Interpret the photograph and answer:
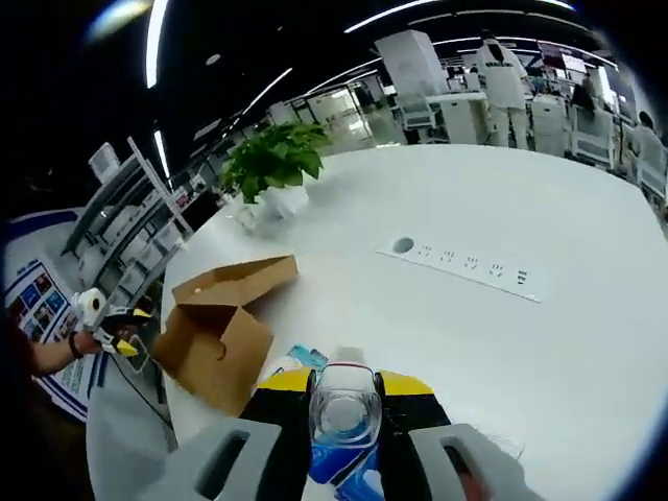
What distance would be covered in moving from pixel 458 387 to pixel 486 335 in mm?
72

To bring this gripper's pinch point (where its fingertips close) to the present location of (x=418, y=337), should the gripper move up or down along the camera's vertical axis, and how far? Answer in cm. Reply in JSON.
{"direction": "down", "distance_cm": 3.0}

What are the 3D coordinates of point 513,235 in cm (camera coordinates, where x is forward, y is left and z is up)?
(29.4, -28.5, 5.9)

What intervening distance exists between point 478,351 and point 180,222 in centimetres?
253.6

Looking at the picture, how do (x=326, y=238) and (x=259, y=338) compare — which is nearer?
(x=259, y=338)

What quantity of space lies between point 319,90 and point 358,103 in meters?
1.129

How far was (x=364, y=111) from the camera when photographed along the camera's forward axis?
4612mm

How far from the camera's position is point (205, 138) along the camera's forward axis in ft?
13.852

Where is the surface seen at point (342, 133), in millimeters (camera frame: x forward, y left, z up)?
(4658, 75, 3350)

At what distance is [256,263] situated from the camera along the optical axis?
461 millimetres

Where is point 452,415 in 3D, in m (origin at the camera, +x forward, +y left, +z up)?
(0.172, -0.111, -0.152)

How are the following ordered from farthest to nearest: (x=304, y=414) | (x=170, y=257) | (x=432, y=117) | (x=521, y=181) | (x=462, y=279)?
(x=432, y=117), (x=170, y=257), (x=521, y=181), (x=462, y=279), (x=304, y=414)

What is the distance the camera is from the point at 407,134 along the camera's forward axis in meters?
2.958

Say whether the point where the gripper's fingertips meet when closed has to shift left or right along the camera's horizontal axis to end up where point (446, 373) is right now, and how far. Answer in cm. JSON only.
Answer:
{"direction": "right", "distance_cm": 10.1}

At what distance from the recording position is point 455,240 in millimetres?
343

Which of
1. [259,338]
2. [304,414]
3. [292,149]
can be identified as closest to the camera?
[304,414]

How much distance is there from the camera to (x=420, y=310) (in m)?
0.283

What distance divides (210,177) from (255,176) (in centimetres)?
591.1

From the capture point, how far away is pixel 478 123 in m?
1.999

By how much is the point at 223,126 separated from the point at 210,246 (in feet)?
18.941

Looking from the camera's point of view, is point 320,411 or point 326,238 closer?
point 320,411

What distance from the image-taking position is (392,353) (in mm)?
255

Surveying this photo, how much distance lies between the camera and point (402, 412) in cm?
6.5

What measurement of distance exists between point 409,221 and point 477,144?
2.740 m

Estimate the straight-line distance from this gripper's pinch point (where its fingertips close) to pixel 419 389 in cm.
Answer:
5.0

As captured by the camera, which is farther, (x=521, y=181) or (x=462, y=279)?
(x=521, y=181)

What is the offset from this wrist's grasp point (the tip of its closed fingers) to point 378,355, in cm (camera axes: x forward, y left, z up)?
(13.3, -2.9, -5.2)
